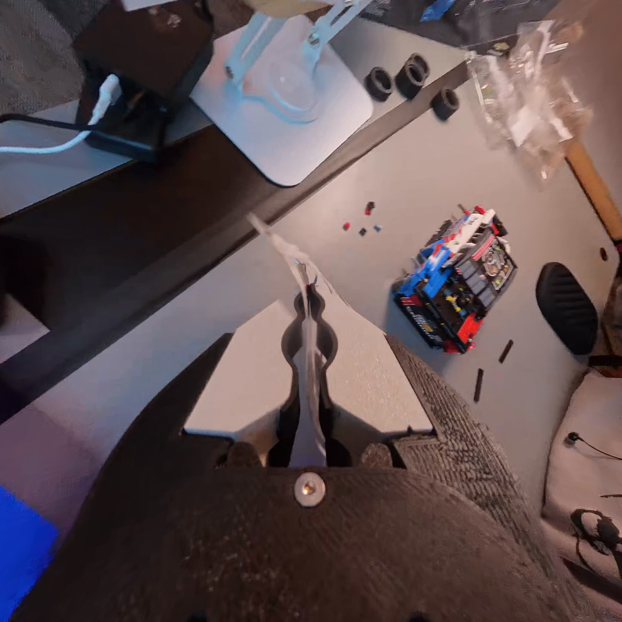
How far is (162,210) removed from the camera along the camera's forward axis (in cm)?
24.4

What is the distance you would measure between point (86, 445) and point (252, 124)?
1.121ft

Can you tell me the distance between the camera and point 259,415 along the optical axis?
0.07 meters

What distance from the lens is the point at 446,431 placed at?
0.07m

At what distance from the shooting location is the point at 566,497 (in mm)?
384

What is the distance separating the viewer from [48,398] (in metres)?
0.19

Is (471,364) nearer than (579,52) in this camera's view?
Yes

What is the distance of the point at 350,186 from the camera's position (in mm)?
343

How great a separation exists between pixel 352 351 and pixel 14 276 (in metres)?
0.26

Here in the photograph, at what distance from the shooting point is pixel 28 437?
7.30 inches

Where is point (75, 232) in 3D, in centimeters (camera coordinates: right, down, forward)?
(-19.3, -6.5, 21.4)

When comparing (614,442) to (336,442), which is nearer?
(336,442)

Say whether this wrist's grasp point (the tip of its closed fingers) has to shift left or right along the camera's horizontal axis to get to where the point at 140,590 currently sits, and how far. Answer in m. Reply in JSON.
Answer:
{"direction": "left", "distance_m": 0.025}

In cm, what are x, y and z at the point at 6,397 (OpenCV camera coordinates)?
(-21.4, 6.1, 18.4)

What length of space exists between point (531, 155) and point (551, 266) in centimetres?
23.4

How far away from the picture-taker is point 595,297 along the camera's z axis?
58.7 centimetres

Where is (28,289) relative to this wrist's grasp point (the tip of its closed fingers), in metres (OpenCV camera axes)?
(-0.213, -0.002, 0.044)

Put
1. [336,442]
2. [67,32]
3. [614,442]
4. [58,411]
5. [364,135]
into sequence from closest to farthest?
[58,411], [336,442], [364,135], [614,442], [67,32]

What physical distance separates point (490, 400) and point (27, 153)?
1.943 ft

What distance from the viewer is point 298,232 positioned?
0.30 m

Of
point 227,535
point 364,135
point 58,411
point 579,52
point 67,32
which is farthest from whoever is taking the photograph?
point 67,32

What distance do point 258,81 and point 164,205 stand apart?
0.619 ft

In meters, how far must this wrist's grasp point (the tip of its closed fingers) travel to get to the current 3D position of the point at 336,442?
0.20

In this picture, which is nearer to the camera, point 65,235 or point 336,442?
point 65,235

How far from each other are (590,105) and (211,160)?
101.6cm

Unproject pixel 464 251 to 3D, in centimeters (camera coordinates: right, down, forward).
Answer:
(19.4, -7.5, 33.1)

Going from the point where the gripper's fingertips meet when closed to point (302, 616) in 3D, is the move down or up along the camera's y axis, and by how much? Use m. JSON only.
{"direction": "down", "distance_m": 0.058}
